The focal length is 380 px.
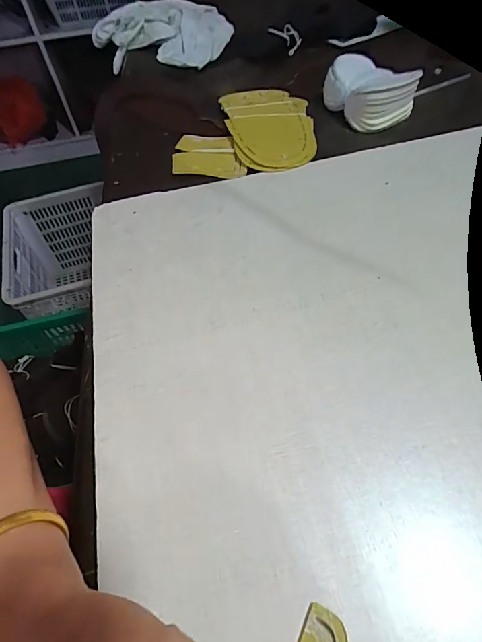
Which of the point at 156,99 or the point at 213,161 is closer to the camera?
the point at 213,161

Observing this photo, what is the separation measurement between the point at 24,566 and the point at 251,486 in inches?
4.63

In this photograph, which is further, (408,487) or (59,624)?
(408,487)

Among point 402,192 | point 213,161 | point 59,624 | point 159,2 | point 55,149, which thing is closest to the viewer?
point 59,624

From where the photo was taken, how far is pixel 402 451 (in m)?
0.235

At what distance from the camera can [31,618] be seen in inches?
5.76

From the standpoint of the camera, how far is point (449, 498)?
0.718 feet

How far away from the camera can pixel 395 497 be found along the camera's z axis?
22.0cm

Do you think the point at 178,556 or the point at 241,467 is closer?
the point at 178,556

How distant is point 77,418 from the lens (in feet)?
2.577

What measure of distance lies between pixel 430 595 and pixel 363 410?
0.100m

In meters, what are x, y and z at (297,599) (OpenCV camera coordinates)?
(0.029, 0.142, 0.195)

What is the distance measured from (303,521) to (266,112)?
1.524 ft

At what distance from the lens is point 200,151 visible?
1.471 ft

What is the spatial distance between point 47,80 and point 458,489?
7.036ft

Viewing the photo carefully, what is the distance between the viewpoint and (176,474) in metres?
0.233

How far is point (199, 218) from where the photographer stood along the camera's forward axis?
1.225 feet

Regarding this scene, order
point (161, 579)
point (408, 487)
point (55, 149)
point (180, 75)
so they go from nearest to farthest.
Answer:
point (161, 579) → point (408, 487) → point (180, 75) → point (55, 149)

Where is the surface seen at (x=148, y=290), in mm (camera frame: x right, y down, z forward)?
(-79, -26, 327)

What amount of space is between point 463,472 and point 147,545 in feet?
0.613

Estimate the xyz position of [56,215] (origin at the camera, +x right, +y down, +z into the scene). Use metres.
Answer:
(-0.608, -0.347, 1.257)

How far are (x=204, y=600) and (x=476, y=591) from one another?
138 mm

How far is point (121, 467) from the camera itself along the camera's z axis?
0.776ft
